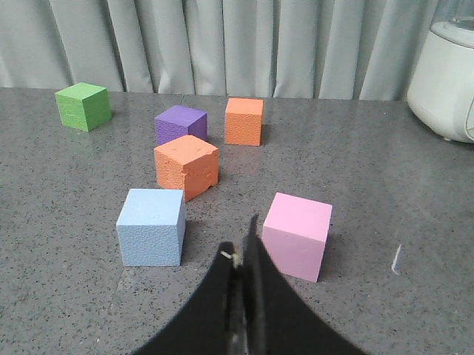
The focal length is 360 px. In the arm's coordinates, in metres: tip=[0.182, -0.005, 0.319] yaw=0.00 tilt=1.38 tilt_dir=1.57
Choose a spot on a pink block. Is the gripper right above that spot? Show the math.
Pink block: at (297, 222)
Where the gripper would land: below the image
Error right in the image ≈ 0.058 m
Error up in the image ≈ 0.201 m
Image right, in the arm's axes = (cos(yaw), sin(yaw)) = (cos(0.00), sin(0.00)) = (1.000, 0.000)
Image up, in the arm's axes = (-sin(yaw), cos(yaw)) = (0.000, 1.000)
Move = error right × image right + error up × image up = 0.058 × (1.000, 0.000) + 0.201 × (0.000, 1.000) = (0.058, 0.201) m
Target = tip + move = (0.182, -0.005) + (0.058, 0.201) = (0.240, 0.196) m
Distance to move = √(0.058² + 0.201²) = 0.209 m
Lined up (within 0.02 m)? 0.209 ≥ 0.02, so no
